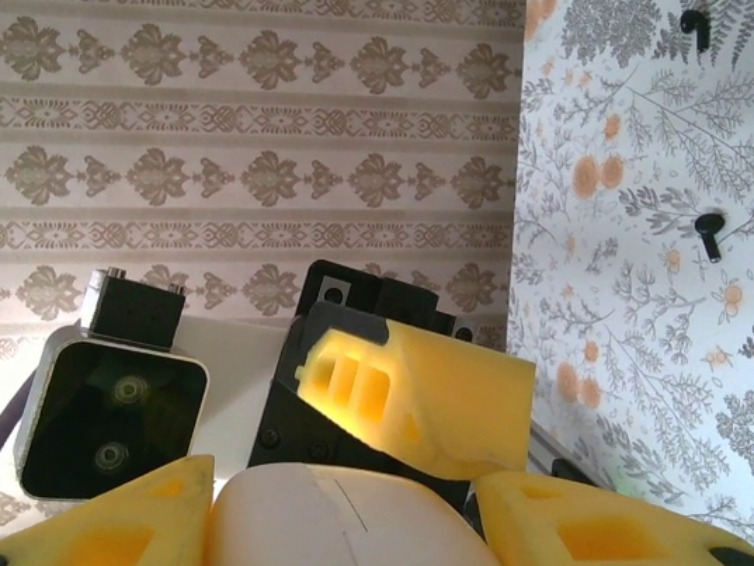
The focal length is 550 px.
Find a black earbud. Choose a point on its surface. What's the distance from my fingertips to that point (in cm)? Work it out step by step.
Where the fingertips would meet: pixel (357, 488), depth ≈ 9.3 cm
Black earbud: pixel (709, 224), depth ≈ 36.3 cm
Ahead = object depth - fingertip depth = 36.3 - 9.3 = 27.0 cm
Right of the fingertips ≈ 23.9 cm
Down from the fingertips ≈ -7.2 cm
Total distance = √(ahead² + right² + down²) = √(27.0² + 23.9² + (-7.2)²) = 36.8 cm
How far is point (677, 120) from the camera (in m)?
0.398
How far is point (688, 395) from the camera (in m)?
0.391
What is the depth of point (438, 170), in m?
0.718
